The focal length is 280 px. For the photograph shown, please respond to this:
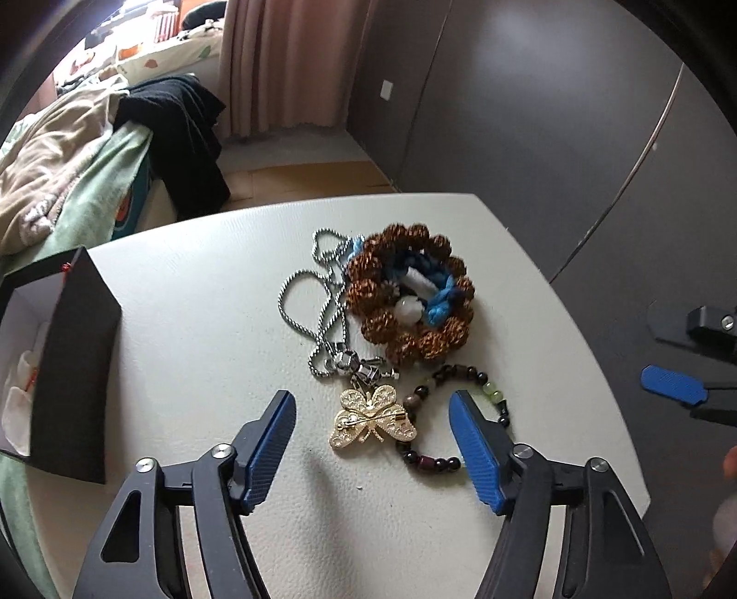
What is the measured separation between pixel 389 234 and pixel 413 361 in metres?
0.076

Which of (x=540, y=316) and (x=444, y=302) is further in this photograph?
(x=540, y=316)

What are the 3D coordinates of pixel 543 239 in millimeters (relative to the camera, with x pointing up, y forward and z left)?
(179, 529, -385)

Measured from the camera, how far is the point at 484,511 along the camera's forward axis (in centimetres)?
11.5

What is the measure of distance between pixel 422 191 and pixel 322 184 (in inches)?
15.25

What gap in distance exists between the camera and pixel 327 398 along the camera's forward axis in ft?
0.450

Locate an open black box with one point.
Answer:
(60, 369)

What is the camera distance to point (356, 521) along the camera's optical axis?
0.346 feet

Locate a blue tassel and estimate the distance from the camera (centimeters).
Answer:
[438,313], 15.5 centimeters

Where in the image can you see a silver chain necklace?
(322,300)

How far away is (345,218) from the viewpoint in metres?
0.214

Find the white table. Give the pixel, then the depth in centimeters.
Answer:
[193,332], 14.0 centimeters

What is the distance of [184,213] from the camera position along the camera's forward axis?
0.655m

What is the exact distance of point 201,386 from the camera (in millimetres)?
125

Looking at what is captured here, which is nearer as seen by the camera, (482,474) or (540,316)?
(482,474)

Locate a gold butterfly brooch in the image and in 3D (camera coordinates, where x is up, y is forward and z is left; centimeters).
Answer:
[371, 420], at (-4.8, 12.9, -0.1)

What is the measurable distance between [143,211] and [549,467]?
69.4 cm

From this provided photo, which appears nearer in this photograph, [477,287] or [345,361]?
[345,361]

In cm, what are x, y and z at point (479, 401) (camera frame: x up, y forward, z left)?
(-4.6, 14.9, -6.2)

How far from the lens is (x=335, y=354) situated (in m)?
0.146

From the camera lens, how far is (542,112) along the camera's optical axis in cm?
40.7

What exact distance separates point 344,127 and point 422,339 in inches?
64.14
